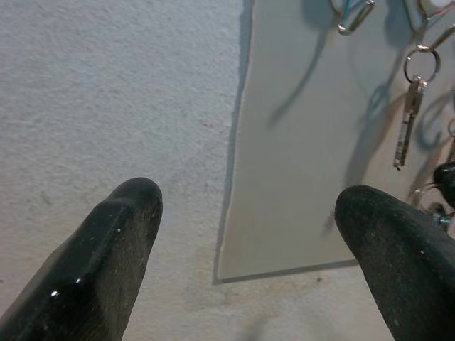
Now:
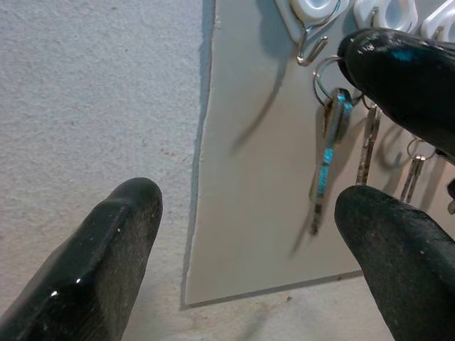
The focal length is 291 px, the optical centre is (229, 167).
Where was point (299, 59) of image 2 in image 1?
[341, 28]
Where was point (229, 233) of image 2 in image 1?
[263, 209]
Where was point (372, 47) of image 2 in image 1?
moved
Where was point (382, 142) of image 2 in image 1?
[421, 119]
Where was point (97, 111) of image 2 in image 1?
[139, 80]
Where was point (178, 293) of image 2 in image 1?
[212, 268]
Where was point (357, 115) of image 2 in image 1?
[396, 88]
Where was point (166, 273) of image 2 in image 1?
[200, 247]
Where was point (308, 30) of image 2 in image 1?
out of view
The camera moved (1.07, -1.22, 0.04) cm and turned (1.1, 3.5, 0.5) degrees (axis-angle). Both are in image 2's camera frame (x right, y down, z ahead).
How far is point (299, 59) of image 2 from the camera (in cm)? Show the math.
Same point in image 1: (341, 28)
Lens distortion: small
With the camera's turn undone = (341, 28) rotated by (-1.1, -3.5, -0.5) degrees = (319, 37)
Parallax in y = 37 - 59 = -22 px
Pixels from centre = 37 - 167 = -130 px
Depth = (focal length × move down - pixels from centre × move ahead) / parallax = (291 × (-1.22) - (-130) × 0.04) / (-22) = (-355.02 - (-5.2)) / (-22) = -349.82 / (-22) = 15.9 cm
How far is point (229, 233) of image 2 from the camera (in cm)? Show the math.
Same point in image 1: (263, 209)
Lens distortion: small
With the camera's turn undone = (263, 209) rotated by (-1.1, -3.5, -0.5) degrees = (246, 214)
Parallax in y = 214 - 233 = -19 px
Pixels from centre = 214 - 167 = 47 px
Depth = (focal length × move down - pixels from centre × move ahead) / parallax = (291 × (-1.22) - 47 × 0.04) / (-19) = (-355.02 - 1.88) / (-19) = -356.9 / (-19) = 18.8 cm
